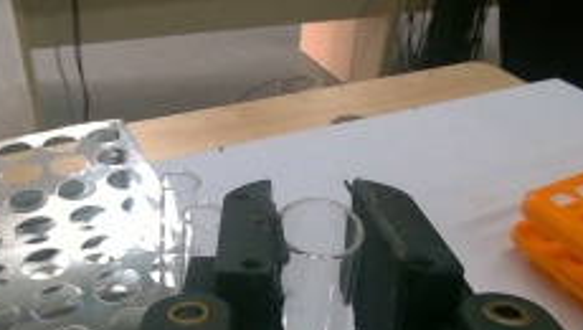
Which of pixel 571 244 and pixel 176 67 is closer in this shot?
pixel 571 244

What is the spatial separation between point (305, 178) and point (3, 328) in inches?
10.27

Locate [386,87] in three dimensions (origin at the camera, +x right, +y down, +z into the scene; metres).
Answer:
(0.102, -0.082, 0.619)

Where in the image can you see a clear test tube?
(313,298)

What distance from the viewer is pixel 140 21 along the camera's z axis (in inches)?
59.47

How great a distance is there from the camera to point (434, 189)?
0.423 metres

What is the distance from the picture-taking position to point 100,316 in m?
0.197

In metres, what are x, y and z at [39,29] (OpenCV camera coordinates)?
(-0.654, -0.349, 1.420)

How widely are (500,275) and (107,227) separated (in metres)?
0.242

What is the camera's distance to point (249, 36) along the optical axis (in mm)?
2525

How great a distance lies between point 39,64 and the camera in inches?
59.08

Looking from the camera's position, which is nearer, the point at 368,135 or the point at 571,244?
the point at 571,244

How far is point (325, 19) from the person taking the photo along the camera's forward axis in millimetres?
1753

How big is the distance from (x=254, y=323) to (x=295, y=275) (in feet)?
0.046

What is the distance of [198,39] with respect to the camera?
2.457 meters

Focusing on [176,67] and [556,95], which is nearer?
[556,95]

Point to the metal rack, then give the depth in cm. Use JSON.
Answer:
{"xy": [36, 270], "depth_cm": 21.4}

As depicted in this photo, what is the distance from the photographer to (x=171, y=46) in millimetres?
2361

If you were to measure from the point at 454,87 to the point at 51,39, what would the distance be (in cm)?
117.0
